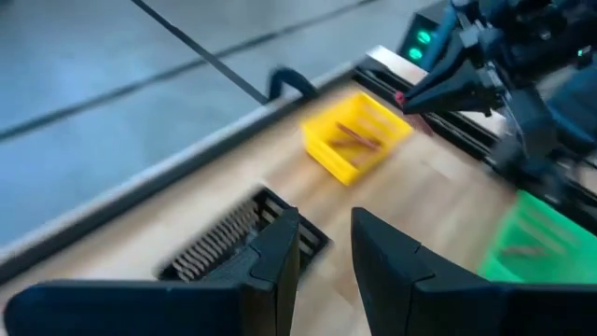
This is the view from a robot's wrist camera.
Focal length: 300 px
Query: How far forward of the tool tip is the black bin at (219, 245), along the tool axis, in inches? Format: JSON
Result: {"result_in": 8.2}
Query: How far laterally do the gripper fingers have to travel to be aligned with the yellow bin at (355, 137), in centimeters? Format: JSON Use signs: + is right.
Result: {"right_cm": 8.3}
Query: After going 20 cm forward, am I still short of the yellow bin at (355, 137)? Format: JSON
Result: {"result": true}
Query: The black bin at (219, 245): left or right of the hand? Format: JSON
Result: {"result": "left"}
